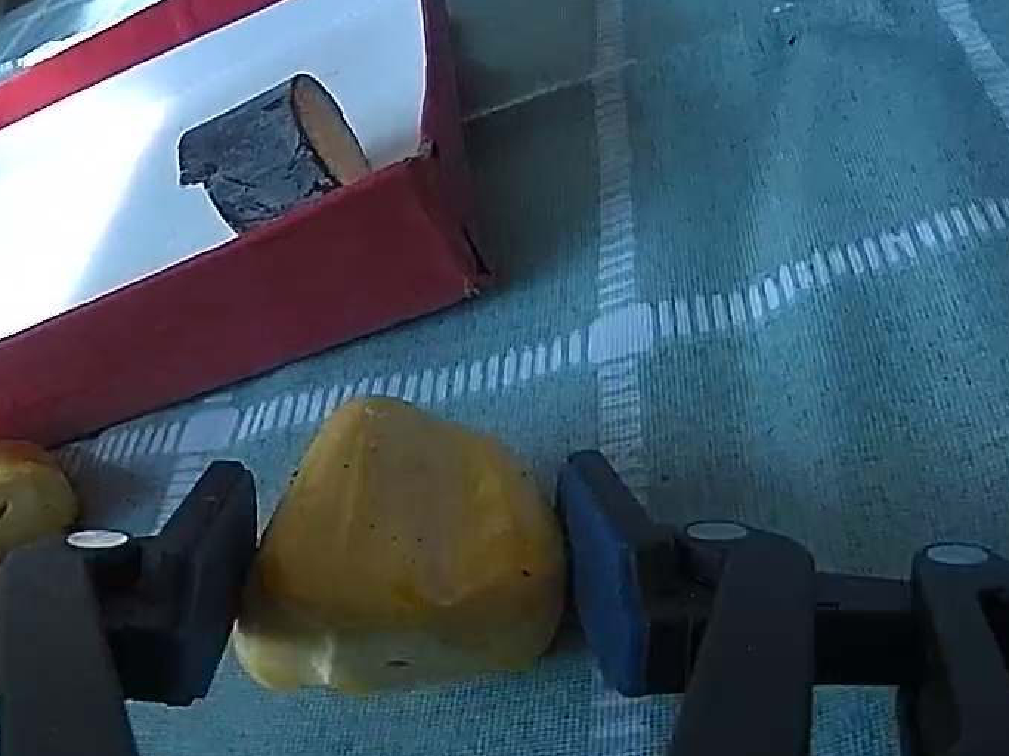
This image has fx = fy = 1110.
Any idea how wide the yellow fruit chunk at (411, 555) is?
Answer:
3.5 centimetres.
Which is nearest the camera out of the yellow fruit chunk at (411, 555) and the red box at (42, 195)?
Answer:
The yellow fruit chunk.
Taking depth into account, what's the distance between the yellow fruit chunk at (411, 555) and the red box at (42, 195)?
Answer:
28.8 centimetres.
